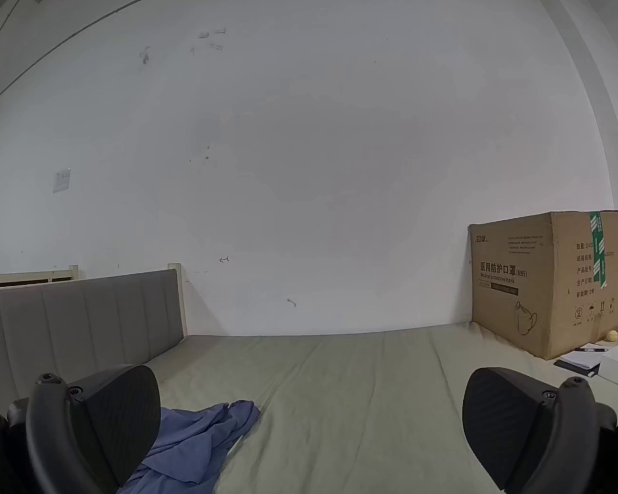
The spot at (382, 303) lies at roughly 1.3 meters from the camera.
The estimated depth of the spot at (247, 301) from the camera is 1.3 meters.
Measured from the camera, the spot at (340, 457) is 0.4 meters away.
